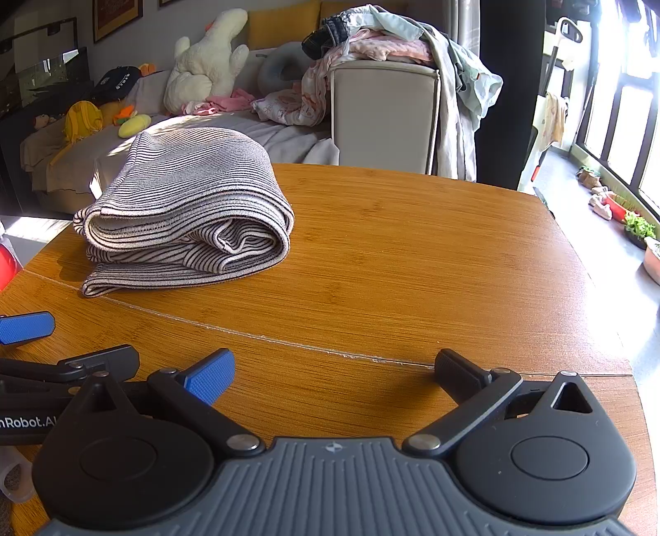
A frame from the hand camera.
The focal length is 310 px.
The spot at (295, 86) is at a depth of 101 centimeters.
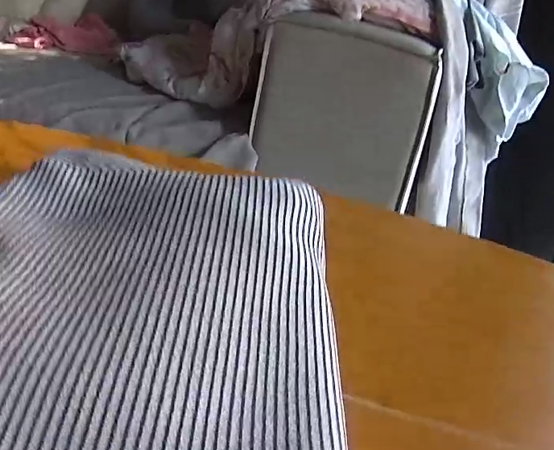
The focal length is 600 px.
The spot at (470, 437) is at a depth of 25 centimeters.
